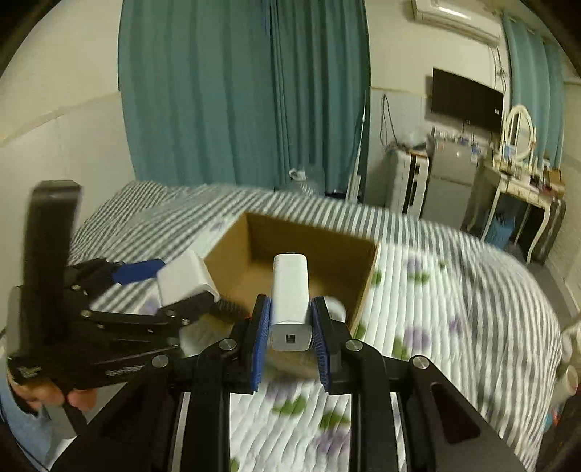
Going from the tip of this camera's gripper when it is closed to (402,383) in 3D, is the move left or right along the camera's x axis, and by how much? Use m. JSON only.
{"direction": "right", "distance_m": 0.038}

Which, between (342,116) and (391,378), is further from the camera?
(342,116)

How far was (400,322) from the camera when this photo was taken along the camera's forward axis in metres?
0.305

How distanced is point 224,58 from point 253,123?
2.151 feet

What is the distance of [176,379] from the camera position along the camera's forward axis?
59 millimetres

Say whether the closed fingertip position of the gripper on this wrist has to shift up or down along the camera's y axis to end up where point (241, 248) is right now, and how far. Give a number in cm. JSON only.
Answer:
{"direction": "up", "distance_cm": 2.8}

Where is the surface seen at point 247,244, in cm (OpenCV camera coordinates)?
(-7.7, 0.2, 40.1)

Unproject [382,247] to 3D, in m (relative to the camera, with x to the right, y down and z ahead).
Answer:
(0.190, 0.008, 0.435)

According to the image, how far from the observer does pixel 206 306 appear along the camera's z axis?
0.160m

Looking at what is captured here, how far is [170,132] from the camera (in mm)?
1005

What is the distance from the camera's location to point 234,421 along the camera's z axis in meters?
0.222

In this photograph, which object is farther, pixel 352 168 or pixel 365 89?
pixel 352 168

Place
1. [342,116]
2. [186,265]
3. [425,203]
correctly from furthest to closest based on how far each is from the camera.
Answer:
[342,116], [425,203], [186,265]

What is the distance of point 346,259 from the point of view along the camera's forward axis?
0.352m

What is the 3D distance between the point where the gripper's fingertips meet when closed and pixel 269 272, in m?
0.286

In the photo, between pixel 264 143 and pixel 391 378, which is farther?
pixel 264 143

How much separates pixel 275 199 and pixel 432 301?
1.535 feet

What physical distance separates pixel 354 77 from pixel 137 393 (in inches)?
89.99

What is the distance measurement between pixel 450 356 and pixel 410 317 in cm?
9.7

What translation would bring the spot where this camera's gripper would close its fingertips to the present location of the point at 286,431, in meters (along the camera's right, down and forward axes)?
(-0.006, 0.206, 0.085)

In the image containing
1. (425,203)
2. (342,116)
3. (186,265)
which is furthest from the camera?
(342,116)

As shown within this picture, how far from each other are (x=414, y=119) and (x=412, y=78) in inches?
15.86

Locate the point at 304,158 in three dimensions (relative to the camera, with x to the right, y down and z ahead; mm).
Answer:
(145, -879, 2193)

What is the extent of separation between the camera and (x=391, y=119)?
5.307ft

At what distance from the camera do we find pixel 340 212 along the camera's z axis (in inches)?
21.38

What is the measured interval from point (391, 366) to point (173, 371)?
77 millimetres

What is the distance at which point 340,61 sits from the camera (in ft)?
5.037
